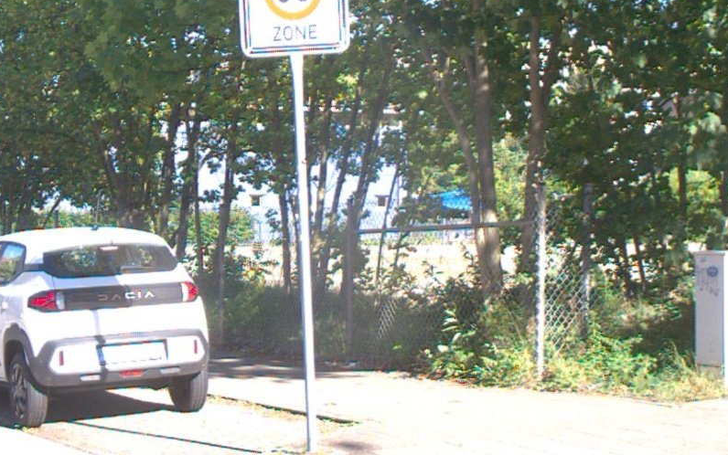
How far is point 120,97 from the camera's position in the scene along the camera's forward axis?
19606 millimetres

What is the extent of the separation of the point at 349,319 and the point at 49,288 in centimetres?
485

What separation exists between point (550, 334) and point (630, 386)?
0.89 m

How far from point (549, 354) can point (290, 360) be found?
3622 millimetres

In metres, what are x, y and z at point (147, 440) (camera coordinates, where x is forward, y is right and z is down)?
(10.31, -1.52, 1.44)

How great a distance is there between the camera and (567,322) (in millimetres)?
12499

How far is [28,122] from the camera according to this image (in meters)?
22.5

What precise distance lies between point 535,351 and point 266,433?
9.09 ft

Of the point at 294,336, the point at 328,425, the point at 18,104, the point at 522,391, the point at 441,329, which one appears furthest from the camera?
the point at 18,104

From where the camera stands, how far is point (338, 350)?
49.7 ft

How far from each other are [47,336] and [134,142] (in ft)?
36.9

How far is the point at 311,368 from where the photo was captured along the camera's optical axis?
1441 cm

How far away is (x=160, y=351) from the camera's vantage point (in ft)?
37.7

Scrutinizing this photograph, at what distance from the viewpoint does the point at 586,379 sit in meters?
11.9

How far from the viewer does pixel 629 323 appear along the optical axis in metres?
12.6

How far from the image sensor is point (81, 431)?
36.1ft

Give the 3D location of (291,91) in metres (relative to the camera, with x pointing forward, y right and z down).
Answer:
(17.79, -0.87, -1.56)

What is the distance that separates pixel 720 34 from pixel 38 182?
1751 cm

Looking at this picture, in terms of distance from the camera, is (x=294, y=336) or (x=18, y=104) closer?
(x=294, y=336)

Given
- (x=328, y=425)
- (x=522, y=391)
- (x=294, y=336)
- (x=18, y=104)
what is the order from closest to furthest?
(x=328, y=425), (x=522, y=391), (x=294, y=336), (x=18, y=104)

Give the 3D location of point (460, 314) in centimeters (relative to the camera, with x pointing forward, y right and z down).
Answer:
(1489, 94, 83)

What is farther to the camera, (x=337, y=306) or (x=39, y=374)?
(x=337, y=306)

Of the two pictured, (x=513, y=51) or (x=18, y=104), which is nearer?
(x=513, y=51)
